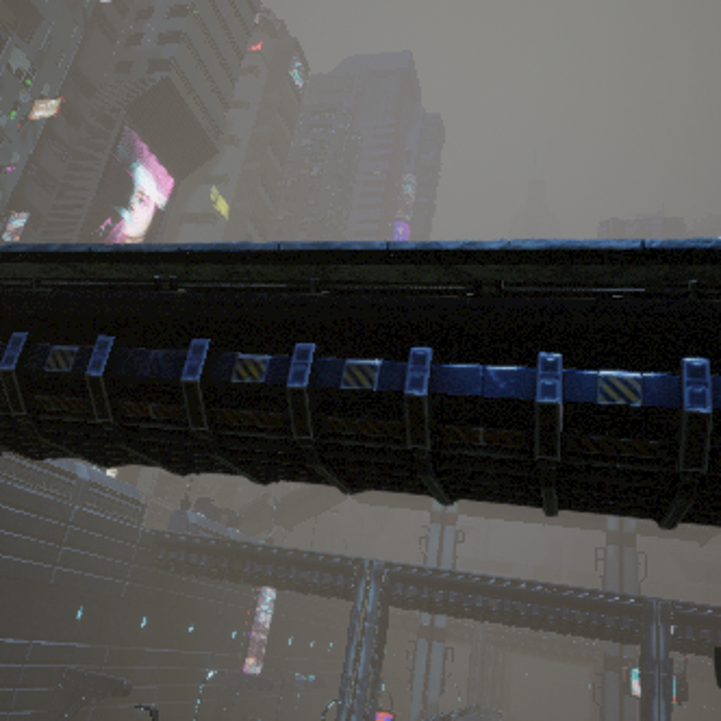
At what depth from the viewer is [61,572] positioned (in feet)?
109

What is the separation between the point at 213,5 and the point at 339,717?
182 feet

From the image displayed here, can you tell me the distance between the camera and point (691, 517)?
8.09 metres

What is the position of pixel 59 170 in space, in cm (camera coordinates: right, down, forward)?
(-2237, -1422, 5054)

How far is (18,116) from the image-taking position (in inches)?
1754

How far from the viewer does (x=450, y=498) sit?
30.6 ft

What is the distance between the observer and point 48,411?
362 inches

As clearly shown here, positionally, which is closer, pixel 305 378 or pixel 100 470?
pixel 305 378

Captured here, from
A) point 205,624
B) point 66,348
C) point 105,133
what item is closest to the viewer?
point 66,348

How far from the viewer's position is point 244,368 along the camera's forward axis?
8076 millimetres

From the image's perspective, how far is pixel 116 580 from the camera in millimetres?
37215

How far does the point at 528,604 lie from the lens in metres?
34.1

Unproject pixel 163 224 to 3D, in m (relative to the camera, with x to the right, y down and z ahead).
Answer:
(-16.86, -11.75, 58.58)

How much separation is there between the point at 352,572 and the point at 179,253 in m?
31.1

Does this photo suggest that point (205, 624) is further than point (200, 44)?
No

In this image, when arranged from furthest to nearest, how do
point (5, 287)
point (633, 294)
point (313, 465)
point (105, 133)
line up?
point (105, 133)
point (5, 287)
point (313, 465)
point (633, 294)

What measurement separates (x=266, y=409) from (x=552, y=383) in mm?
3383

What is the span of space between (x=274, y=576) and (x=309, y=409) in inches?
1279

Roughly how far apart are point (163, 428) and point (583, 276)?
5.33 meters

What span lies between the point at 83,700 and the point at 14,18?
4234 cm

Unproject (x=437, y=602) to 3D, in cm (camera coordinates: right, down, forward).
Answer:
(379, 1192, 3545)

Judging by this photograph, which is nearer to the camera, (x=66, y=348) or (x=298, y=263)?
(x=298, y=263)

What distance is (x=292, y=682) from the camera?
5963cm
